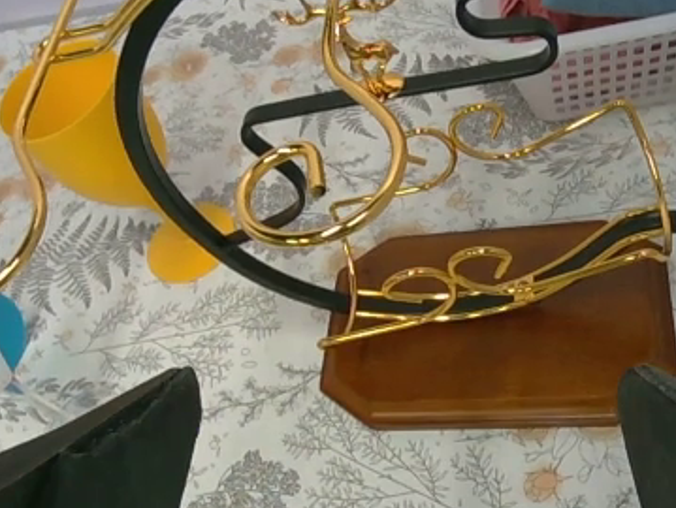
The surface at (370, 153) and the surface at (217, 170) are 134 millimetres apart.
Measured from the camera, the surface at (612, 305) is 426 millimetres away.
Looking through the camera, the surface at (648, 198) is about 474 millimetres away.
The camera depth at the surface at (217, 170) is 629 millimetres.
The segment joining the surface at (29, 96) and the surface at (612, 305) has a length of 323 millimetres.
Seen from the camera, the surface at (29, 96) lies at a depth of 298 millimetres.
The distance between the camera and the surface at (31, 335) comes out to 591 millimetres.
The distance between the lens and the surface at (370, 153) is 581 millimetres.
